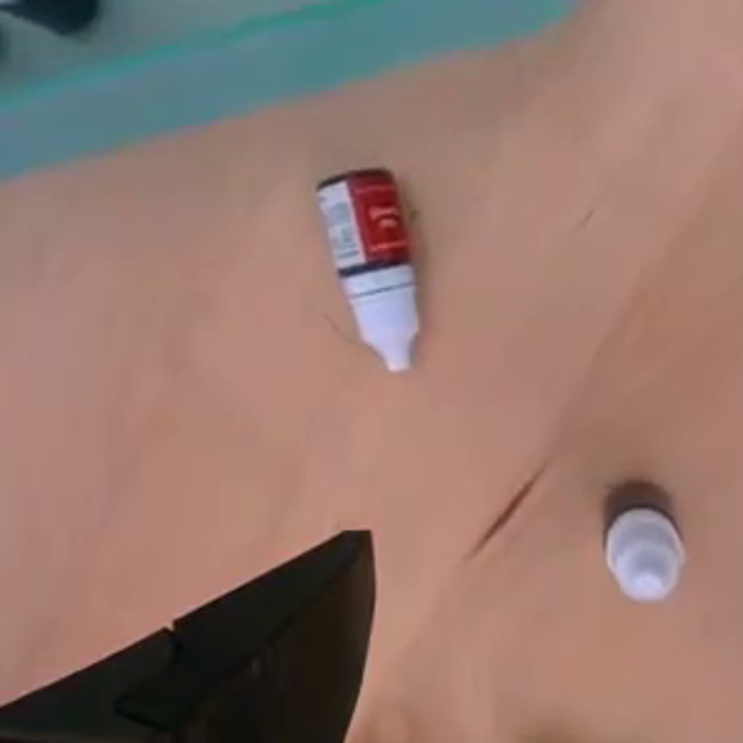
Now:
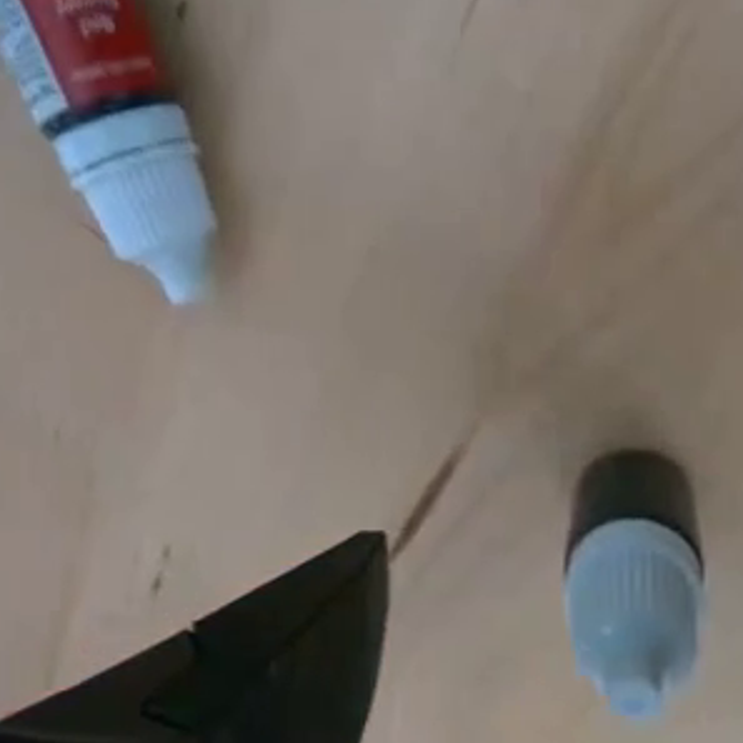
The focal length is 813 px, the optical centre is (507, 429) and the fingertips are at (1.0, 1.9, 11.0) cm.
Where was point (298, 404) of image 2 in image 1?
[442, 441]
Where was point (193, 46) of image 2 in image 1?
[419, 232]
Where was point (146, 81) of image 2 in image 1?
[401, 252]
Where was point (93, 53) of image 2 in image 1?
[382, 237]
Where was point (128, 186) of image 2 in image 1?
[382, 306]
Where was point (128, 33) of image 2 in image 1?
[399, 228]
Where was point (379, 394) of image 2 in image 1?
[491, 438]
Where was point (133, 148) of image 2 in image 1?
[388, 286]
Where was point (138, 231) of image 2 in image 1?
[381, 330]
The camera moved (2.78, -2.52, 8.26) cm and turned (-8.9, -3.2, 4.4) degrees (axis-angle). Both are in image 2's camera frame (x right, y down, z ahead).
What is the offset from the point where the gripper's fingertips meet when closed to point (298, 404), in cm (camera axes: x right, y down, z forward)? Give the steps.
In image 1: (442, 441)
Lens distortion: small
Without the rotation = (442, 441) rotated by (8.9, 3.2, -4.4) degrees = (483, 317)
Shift in x = 483 - 298 = 185 px
Pixels from centre = 483 - 507 = -24 px
Depth = (focal length · move right - pixels from centre · move ahead) / shift = (813 · 2.78 - (-24) · 8.26) / 185 = (2260.14 - (-198.24)) / 185 = 2458.38 / 185 = 13.3 cm
Right of the camera = (x - centre x) · depth / focal length = (298 - 507) · 13.3 / 813 = -3.4 cm
Down from the camera = (y - centre y) · depth / focal length = (404 - 429) · 13.3 / 813 = -0.4 cm
Offset = (right, down, depth) - fingertips = (-3.4, -0.4, 13.3) - (1.0, 1.9, 11.0) = (-4.4, -2.3, 2.3) cm
Would closing now pinch that exact spot? no
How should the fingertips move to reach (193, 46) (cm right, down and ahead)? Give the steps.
In image 1: (419, 232)
Lens distortion: small
Without the rotation = (419, 232) rotated by (8.9, 3.2, -4.4) degrees = (441, 100)
Shift in x = 441 - 193 = 248 px
Pixels from centre = 441 - 507 = -66 px
Depth = (focal length · move right - pixels from centre · move ahead) / shift = (813 · 2.78 - (-66) · 8.26) / 248 = (2260.14 - (-545.16)) / 248 = 2805.3 / 248 = 11.3 cm
Right of the camera = (x - centre x) · depth / focal length = (193 - 507) · 11.3 / 813 = -4.4 cm
Down from the camera = (y - centre y) · depth / focal length = (46 - 429) · 11.3 / 813 = -5.3 cm
Offset = (right, down, depth) - fingertips = (-4.4, -5.3, 11.3) - (1.0, 1.9, 11.0) = (-5.4, -7.2, 0.3) cm
Would closing now pinch that exact spot? no
